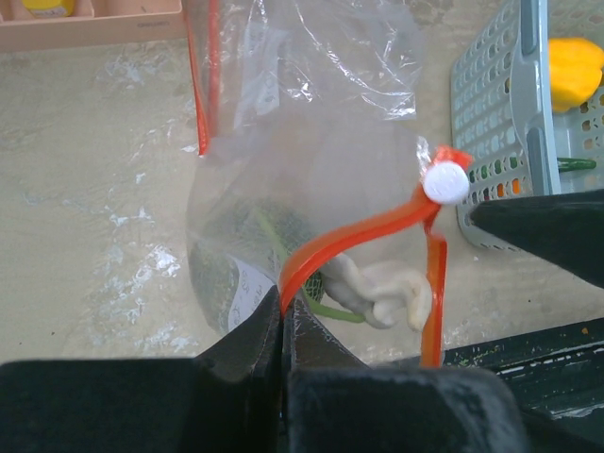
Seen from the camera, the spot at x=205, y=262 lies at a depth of 367 mm.
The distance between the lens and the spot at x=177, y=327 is 380 mm.
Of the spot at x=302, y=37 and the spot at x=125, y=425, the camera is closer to the spot at x=125, y=425.
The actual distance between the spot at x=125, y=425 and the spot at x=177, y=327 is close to 380 mm.
